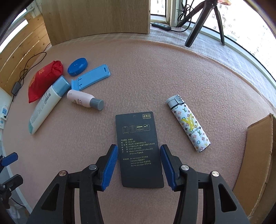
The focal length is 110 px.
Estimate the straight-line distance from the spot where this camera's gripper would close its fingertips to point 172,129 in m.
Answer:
0.049

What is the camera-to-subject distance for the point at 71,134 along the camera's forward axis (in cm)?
14.2

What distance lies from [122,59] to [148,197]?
235 mm

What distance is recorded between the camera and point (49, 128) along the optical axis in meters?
0.150

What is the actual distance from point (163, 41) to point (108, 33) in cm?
18.5

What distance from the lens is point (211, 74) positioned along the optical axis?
0.526ft

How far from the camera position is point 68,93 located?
0.478ft

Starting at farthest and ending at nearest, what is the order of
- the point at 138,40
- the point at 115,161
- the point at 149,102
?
the point at 138,40 → the point at 149,102 → the point at 115,161

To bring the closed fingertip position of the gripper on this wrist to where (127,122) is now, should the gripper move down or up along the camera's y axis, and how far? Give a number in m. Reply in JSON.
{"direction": "up", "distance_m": 0.033}

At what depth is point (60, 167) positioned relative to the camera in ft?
0.407

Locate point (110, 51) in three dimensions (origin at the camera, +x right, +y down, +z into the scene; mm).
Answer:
(-65, -160, 205)

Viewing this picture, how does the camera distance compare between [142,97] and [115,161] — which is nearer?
[115,161]

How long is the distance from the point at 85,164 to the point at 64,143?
53 millimetres

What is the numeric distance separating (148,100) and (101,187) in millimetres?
123

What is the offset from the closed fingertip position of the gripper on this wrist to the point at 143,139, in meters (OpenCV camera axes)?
(0.005, -0.012, -0.004)

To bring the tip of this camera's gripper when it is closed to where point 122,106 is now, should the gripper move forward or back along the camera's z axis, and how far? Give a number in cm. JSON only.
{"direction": "forward", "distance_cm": 2.0}

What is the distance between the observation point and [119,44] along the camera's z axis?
213 millimetres

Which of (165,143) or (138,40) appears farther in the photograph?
(138,40)

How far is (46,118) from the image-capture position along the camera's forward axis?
0.158 m

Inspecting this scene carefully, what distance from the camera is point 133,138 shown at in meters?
0.127

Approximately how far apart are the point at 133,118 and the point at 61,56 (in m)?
0.352

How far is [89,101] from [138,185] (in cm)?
12.9

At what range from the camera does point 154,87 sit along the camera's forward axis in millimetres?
157

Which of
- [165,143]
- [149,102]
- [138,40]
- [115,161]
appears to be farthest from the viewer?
[138,40]

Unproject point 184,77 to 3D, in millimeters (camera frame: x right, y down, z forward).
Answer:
(78, -71, 159)

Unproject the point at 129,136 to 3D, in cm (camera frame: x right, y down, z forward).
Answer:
(-1.1, 2.0, 12.8)
